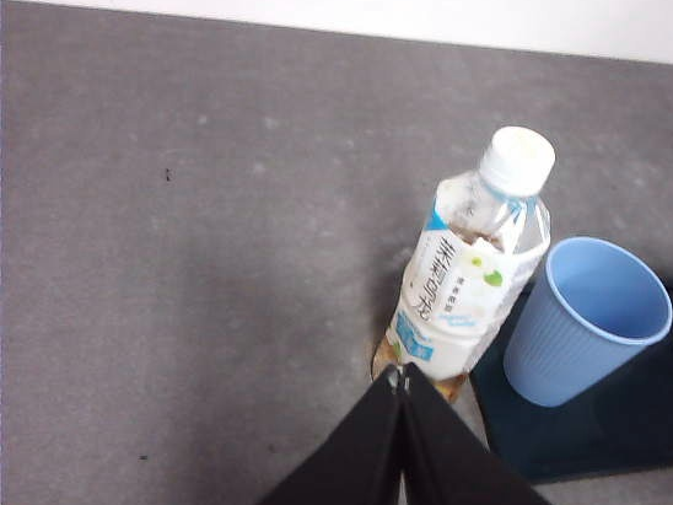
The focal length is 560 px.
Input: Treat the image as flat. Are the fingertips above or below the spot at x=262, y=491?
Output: above
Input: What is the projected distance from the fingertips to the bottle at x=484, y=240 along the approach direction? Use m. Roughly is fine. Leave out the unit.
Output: 0.14
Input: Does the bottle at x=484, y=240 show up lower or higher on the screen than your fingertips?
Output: higher
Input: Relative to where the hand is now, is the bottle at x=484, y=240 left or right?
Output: right
